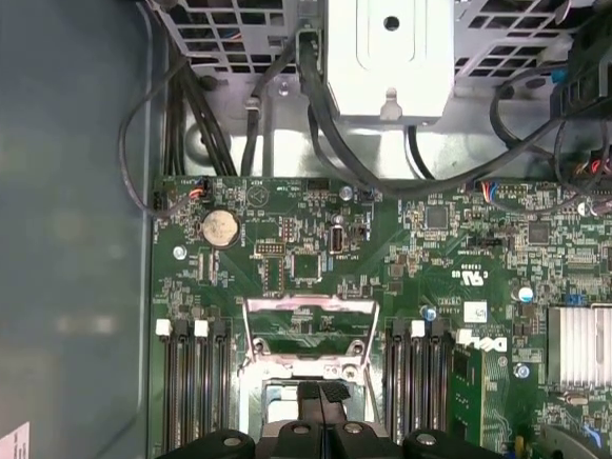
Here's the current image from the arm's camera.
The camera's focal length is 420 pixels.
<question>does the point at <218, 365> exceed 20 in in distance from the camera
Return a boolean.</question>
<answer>False</answer>
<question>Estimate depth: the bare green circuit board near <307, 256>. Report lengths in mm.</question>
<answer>About 238 mm.</answer>
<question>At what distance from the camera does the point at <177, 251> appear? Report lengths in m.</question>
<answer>About 0.235 m.</answer>
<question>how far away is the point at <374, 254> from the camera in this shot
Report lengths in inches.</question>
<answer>About 9.4 in.</answer>
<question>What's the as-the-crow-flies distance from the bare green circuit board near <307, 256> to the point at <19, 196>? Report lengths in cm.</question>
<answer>About 14.5 cm.</answer>
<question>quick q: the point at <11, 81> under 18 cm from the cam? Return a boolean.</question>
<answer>True</answer>
